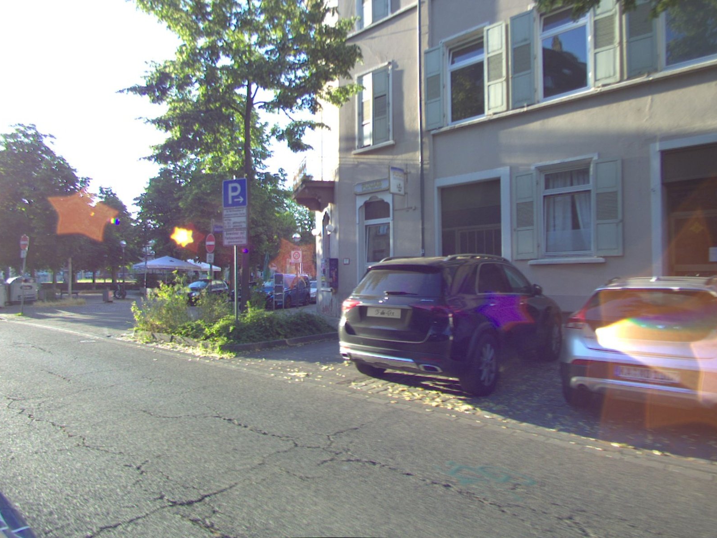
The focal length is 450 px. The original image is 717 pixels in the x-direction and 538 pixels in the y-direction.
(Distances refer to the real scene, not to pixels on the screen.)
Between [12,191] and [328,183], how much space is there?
21025 mm

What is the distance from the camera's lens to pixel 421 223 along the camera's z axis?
13.5 m

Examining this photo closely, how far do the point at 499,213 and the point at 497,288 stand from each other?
6.58 m

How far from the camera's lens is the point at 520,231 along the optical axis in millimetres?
11695

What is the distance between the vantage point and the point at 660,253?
32.5ft

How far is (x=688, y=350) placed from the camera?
4119 millimetres

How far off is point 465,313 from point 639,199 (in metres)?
7.18

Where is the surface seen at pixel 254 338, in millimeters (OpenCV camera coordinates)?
(-2208, 1434, 9397)

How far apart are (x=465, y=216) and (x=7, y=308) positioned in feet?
77.4

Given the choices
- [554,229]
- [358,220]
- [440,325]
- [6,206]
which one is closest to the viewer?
[440,325]

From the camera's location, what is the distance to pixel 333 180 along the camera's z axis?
52.8 feet

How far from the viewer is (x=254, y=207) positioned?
3287 centimetres

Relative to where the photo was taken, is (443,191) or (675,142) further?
(443,191)

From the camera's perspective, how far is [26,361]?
26.1 ft

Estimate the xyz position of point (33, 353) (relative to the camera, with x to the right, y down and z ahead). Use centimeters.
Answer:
(-670, 168, 894)

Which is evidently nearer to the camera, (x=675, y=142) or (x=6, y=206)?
(x=675, y=142)

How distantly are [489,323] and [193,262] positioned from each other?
105ft

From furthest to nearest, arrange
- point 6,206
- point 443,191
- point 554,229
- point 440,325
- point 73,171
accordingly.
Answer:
point 6,206 → point 73,171 → point 443,191 → point 554,229 → point 440,325

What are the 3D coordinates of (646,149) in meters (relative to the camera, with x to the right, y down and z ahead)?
(6.28, -2.54, 10.05)

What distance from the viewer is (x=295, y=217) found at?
168 ft

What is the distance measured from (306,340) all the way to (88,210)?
18109mm

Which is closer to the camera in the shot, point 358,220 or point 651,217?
point 651,217

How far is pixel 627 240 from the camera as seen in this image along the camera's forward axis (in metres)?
10.3
